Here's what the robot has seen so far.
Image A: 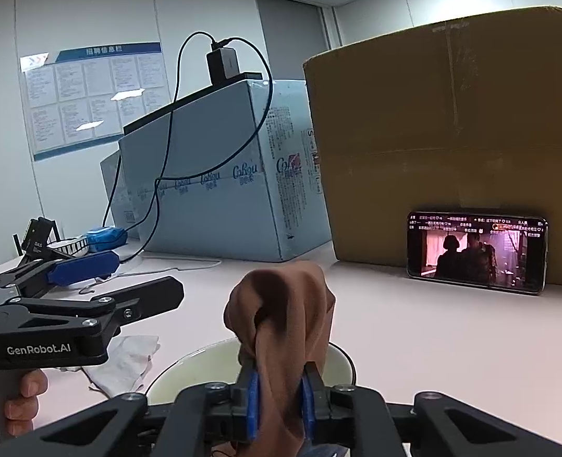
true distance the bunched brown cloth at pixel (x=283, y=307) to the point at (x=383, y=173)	15 inches
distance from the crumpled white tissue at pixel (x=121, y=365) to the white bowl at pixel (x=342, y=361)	10 inches
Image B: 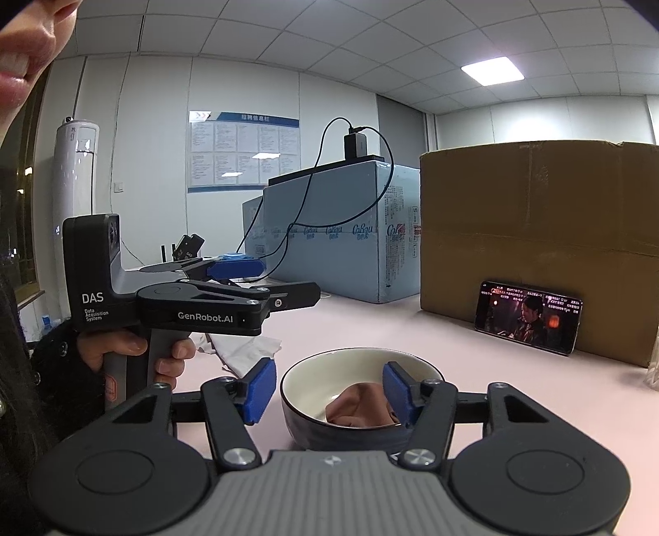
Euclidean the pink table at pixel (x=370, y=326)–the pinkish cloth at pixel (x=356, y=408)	11 inches
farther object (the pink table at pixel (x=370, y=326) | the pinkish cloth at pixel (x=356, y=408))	The pink table
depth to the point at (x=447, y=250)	20 inches
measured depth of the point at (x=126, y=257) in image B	91 inches
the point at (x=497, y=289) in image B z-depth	17 inches
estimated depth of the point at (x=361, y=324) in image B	20 inches
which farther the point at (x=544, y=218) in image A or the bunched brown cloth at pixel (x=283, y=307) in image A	The point at (x=544, y=218) in image A
